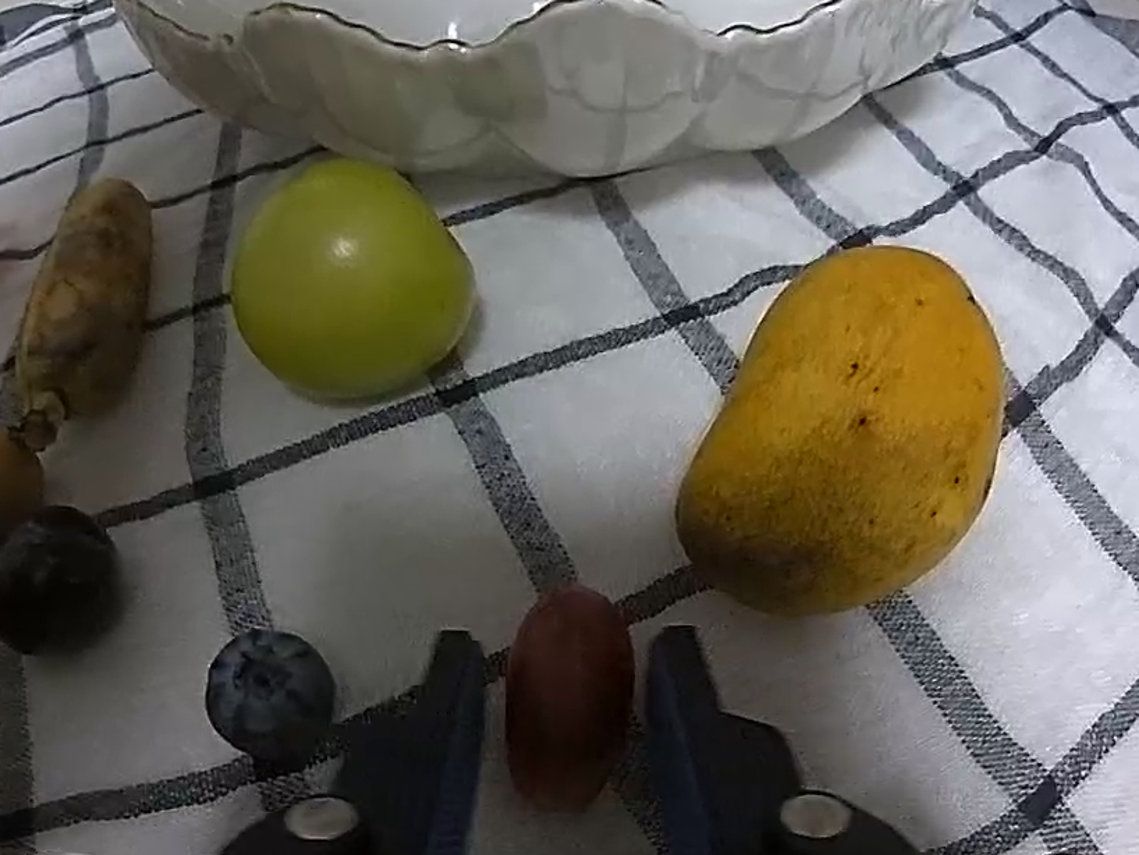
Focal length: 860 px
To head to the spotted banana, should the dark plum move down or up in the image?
Up.
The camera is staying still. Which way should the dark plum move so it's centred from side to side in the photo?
Right.
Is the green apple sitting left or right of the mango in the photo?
Left.
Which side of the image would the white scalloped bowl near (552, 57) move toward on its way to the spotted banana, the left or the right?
Left.
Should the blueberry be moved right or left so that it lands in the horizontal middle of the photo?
Right.
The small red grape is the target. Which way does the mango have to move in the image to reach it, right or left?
Left.
